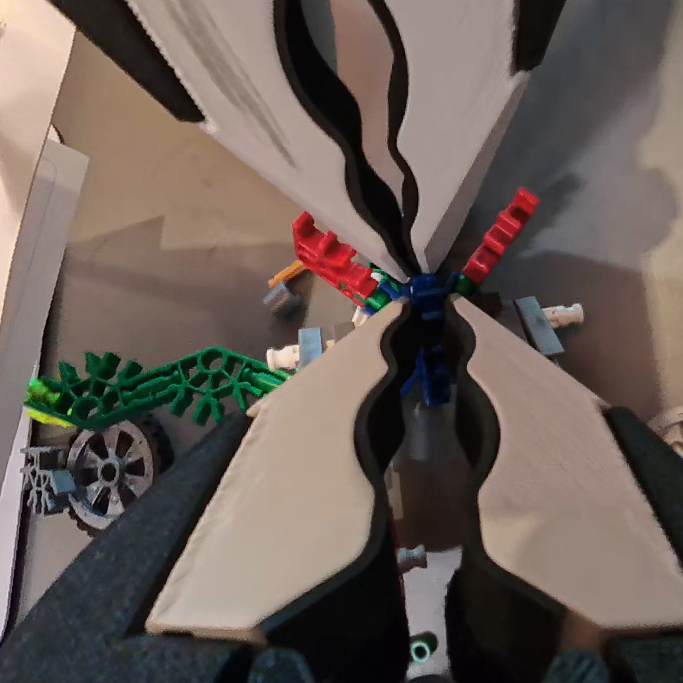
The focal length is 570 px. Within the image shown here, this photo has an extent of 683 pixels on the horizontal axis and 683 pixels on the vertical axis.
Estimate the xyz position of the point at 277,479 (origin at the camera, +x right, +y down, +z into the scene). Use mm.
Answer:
(-8, 20, 84)

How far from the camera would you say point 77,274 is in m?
0.238

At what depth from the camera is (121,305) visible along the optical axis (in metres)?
0.226

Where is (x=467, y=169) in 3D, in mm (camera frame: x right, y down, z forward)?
(26, -34, 111)

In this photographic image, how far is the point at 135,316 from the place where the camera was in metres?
0.223

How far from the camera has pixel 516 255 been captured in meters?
0.163

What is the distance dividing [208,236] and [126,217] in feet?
0.126

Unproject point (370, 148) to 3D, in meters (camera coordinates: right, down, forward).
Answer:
(0.012, -0.063, 0.188)

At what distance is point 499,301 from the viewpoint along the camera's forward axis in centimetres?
15.2

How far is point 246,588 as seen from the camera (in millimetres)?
69

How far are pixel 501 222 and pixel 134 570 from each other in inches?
4.55

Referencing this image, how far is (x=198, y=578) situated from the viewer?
0.071 metres

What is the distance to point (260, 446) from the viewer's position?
9.0 centimetres

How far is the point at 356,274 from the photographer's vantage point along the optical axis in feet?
0.496
